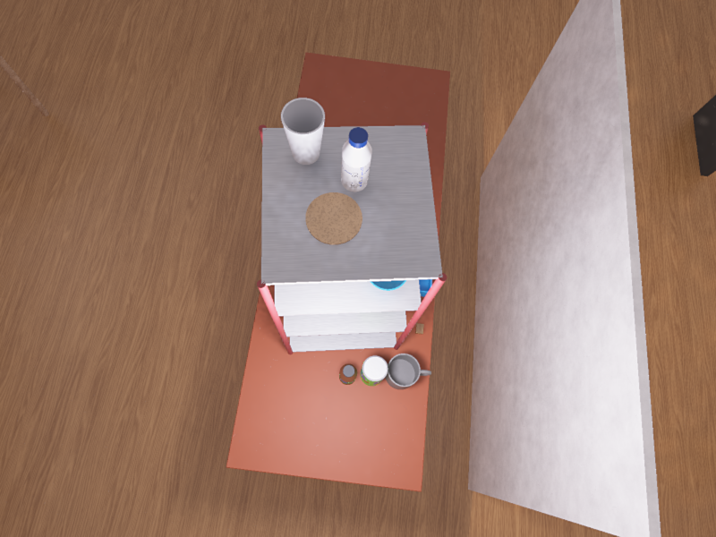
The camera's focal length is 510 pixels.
Input: Is distance camera to the coaster at (334,218) smaller than 38 centimetres? Yes or no?
Output: No
Input: Which is further off, the spot at (443,253) or the bottle at (347,374)?
Output: The spot at (443,253)
Input: Tell me how far it is between the mug at (404,371) and the coaster at (334,218). No need to be exact. Spell it out.
Output: Sixty-nine centimetres
Input: Range to the spot at (378,198)? No need to be exact. Spell it out.
Output: Ninety centimetres
Input: Where along the depth axis is the mug at (404,371), counting from the camera? No need to be exact. Spell it out.
Output: One hundred forty-three centimetres
Input: What depth does the camera see the spot at (318,336) at? No need to be exact. Spell it out.
Output: One hundred forty-five centimetres
Input: What depth would a depth sensor at the camera report for the spot at (162,166)? No need to be exact. Spell it out.
Output: Two hundred thirty-nine centimetres
